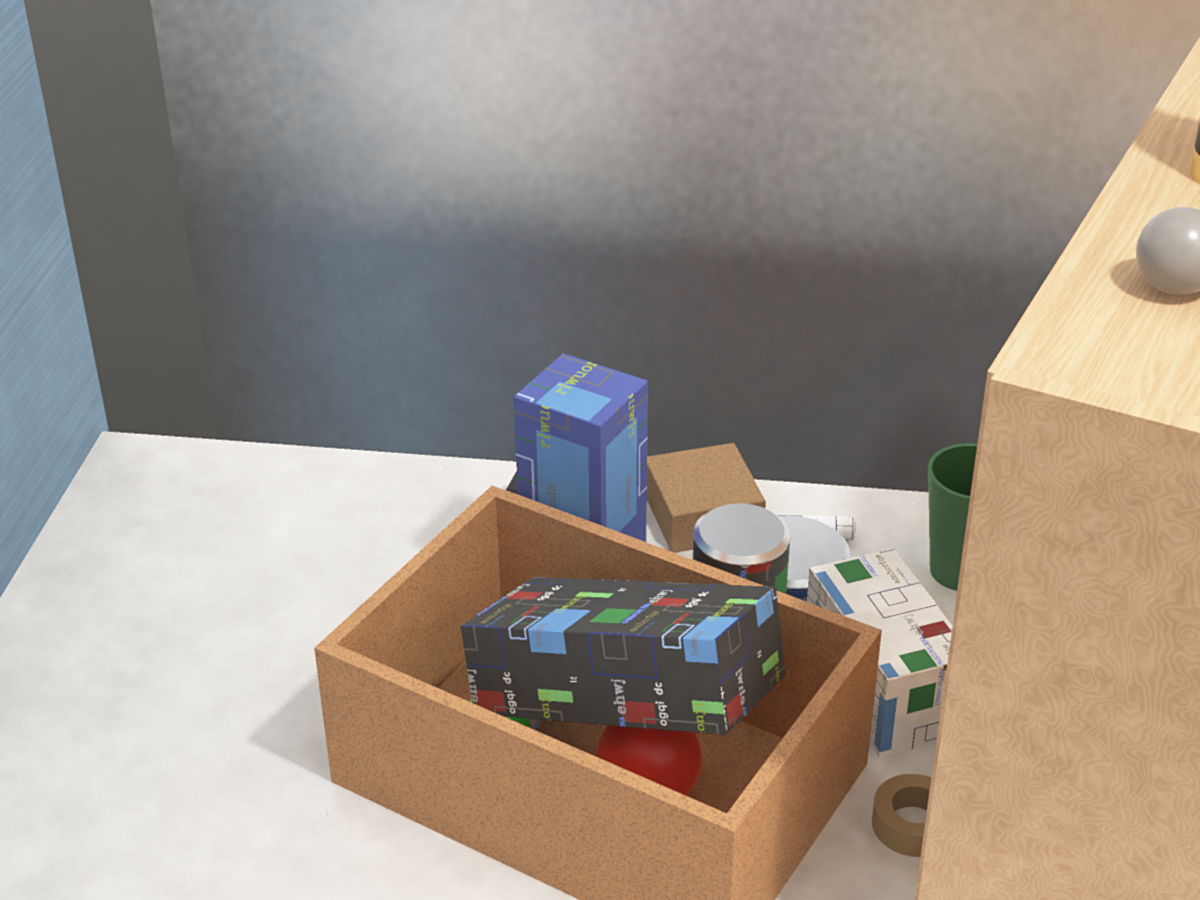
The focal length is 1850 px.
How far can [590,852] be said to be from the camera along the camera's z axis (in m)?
1.122

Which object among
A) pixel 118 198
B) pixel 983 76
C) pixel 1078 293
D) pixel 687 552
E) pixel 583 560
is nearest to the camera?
pixel 1078 293

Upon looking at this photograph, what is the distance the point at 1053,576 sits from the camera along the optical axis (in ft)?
2.936

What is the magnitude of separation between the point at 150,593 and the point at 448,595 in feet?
0.865

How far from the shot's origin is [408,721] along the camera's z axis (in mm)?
1153

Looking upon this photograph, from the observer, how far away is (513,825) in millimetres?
1150

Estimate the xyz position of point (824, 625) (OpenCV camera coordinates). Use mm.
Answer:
(144, 113, 1188)

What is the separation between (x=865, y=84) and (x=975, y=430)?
0.383 metres

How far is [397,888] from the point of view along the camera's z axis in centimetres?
116.2

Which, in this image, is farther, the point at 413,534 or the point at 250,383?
the point at 250,383

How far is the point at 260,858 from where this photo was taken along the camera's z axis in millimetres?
1183

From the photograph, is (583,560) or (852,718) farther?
(583,560)

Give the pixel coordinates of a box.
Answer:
(696, 489)

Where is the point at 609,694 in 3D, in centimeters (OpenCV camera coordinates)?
(0.6, 15.0, 113.2)

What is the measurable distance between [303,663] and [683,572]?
29.6 centimetres

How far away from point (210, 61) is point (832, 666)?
2.825ft

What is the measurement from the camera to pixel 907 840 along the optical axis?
46.20 inches

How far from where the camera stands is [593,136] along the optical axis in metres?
1.683
